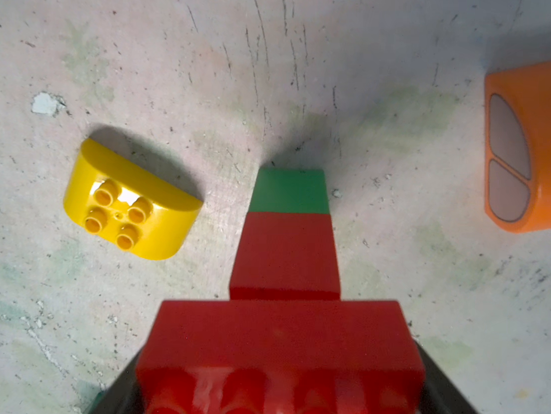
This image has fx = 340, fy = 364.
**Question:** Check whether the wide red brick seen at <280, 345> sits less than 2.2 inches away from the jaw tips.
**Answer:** Yes

